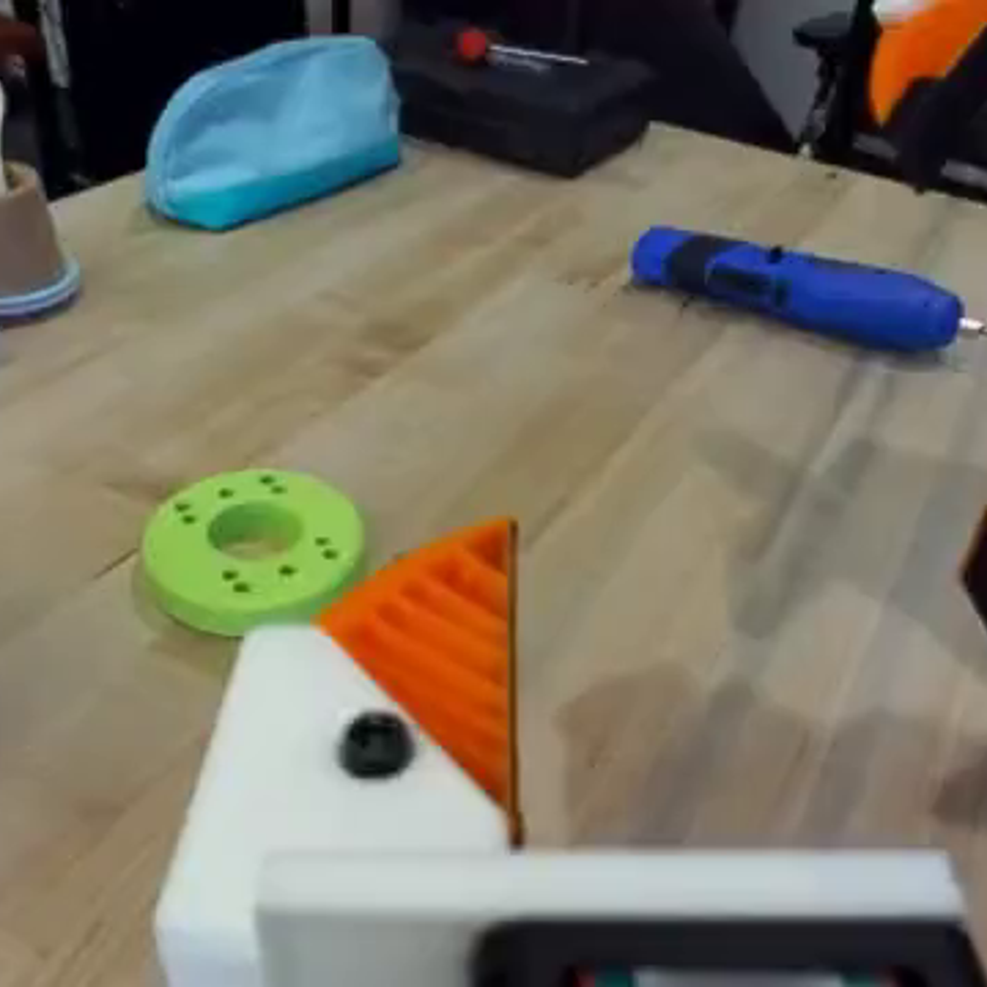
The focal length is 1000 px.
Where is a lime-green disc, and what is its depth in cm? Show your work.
Location: (253, 538)
Endpoints: (144, 572), (364, 526)
Apparent size = √((364 − 144)² + (572 − 526)²) = 225 px
Real size ≈ 8.7 cm
Depth = focal length × real size / apparent size = 1000 × 8.7 / 225 = 38.7 cm
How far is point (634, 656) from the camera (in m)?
0.40
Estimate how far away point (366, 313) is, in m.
0.60
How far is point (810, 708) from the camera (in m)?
0.38
